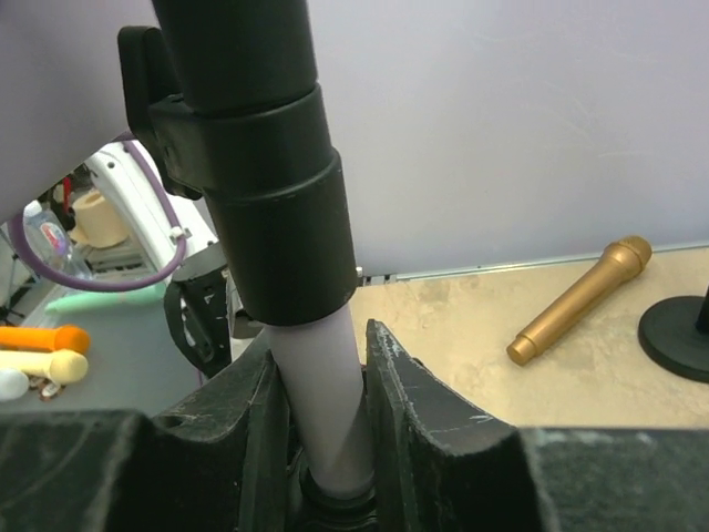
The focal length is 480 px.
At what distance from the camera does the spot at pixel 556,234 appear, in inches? It's about 27.6 inches away.
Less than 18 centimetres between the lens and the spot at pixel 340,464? Yes.
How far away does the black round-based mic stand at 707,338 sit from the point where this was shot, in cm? About 50.0 centimetres from the camera.
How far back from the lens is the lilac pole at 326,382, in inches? 4.0 inches from the camera.
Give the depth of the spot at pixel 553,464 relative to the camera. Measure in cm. It's roughly 3.2 centimetres from the lens.
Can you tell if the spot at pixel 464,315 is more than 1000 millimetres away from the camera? No.
